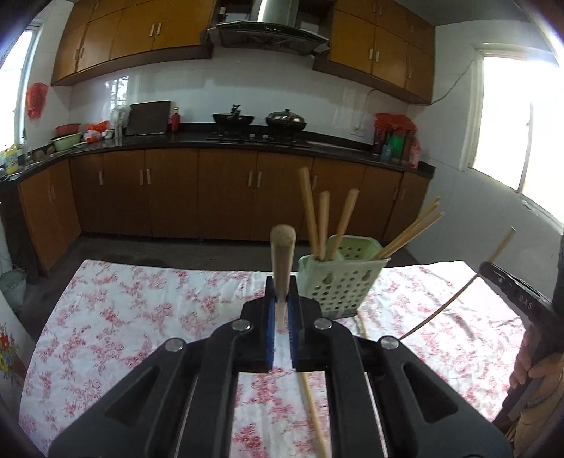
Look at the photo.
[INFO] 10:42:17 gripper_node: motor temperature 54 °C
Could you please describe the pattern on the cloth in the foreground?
The cloth is white with a scattered pink and reddish floral print.
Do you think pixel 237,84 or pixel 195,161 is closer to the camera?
pixel 195,161
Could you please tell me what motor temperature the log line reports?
It reports 54 °C.
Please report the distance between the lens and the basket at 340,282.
31 centimeters
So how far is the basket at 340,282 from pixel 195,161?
124 centimeters
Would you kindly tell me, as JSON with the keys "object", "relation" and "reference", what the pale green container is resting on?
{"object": "pale green container", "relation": "on", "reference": "floral tablecloth"}
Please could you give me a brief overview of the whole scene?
This is a kitchen with brown cabinets, a dark countertop and a range hood above the stove. In the foreground, black gripper fingers hold an upright wooden stick over a covered table, where a container holds more sticks. Bright windows are visible at both sides.
